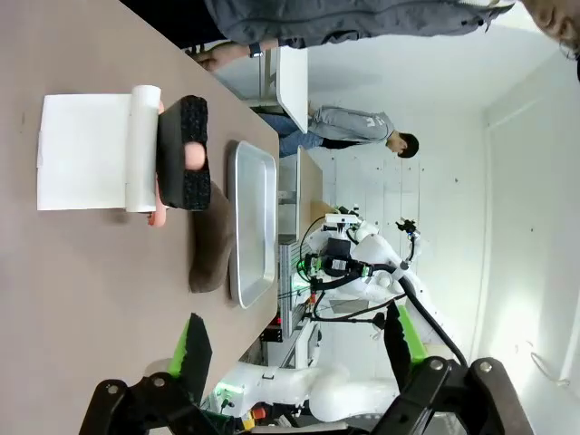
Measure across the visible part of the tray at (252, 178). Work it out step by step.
Actual size ≈ 36.6 cm
Opposite edges: (252, 145), (252, 303)
Apparent size = 303 - 145 = 158 px
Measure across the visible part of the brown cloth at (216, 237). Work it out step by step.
Actual size ≈ 6.7 cm
Opposite edges: (194, 237), (234, 238)
Apparent size = sqrt((234 - 194)^2 + (238 - 237)^2) = 40 px
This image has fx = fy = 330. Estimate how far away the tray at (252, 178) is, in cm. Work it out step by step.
Distance = focal length * actual size / apparent size = 330 * 36.6 / 158 = 76.4 cm
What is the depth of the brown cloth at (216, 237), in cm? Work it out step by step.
Distance = focal length * actual size / apparent size = 330 * 6.7 / 40 = 55.3 cm
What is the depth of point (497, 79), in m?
2.248
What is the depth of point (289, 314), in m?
2.143
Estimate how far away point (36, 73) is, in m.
0.195
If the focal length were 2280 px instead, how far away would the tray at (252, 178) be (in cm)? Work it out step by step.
Distance = focal length * actual size / apparent size = 2280 * 36.6 / 158 = 528.2 cm
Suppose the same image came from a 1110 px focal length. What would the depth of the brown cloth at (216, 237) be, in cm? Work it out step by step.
Distance = focal length * actual size / apparent size = 1110 * 6.7 / 40 = 185.9 cm
